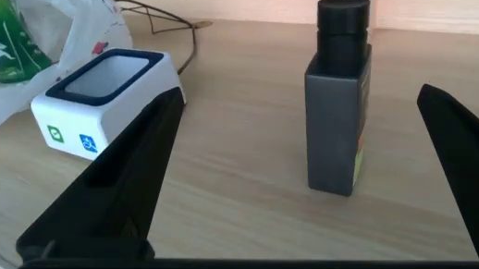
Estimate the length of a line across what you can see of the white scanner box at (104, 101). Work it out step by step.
Real size: about 14.7 cm
Opposite edges: (45, 139), (170, 61)
Size in the image = sqrt((170 - 45)^2 + (139 - 61)^2) = 147 px
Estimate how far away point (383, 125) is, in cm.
30.8
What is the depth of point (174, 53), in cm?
53.6
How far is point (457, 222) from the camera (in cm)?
21.1
